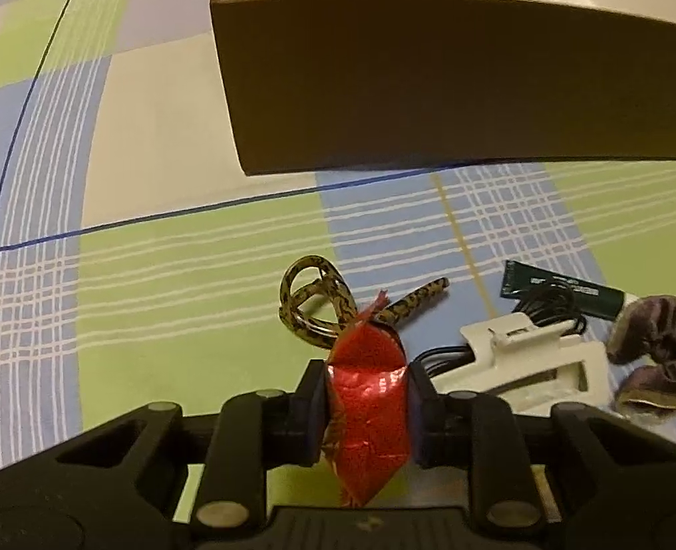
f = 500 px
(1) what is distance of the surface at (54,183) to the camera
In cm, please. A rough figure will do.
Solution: 29 cm
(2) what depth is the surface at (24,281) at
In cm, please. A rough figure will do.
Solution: 25 cm
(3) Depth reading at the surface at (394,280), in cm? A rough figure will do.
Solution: 26 cm
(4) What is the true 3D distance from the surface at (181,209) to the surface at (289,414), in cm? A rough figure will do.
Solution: 20 cm
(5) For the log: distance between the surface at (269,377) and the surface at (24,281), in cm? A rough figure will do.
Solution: 16 cm
